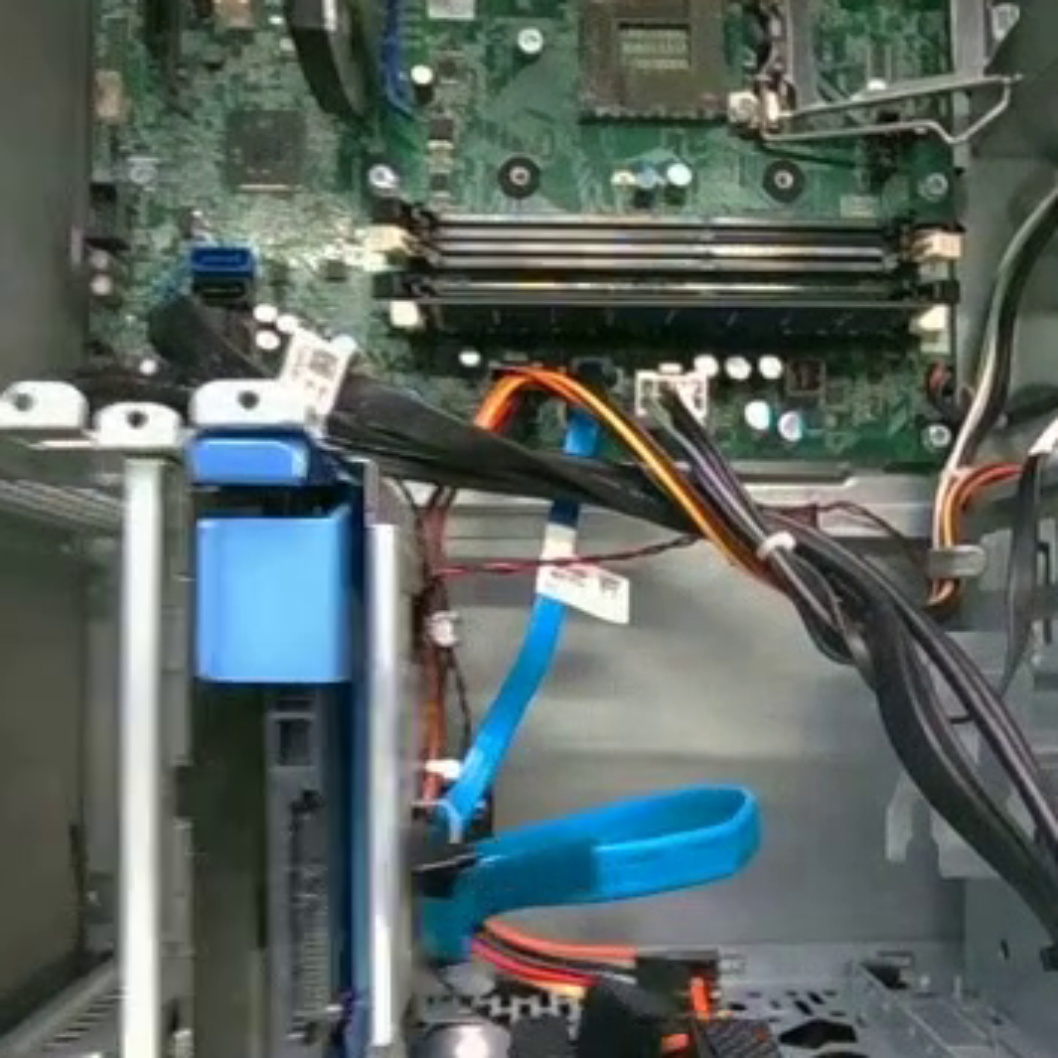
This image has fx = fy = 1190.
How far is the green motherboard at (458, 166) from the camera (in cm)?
33.6
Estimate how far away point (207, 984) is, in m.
0.19
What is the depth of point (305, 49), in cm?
27.7
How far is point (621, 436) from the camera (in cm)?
28.4
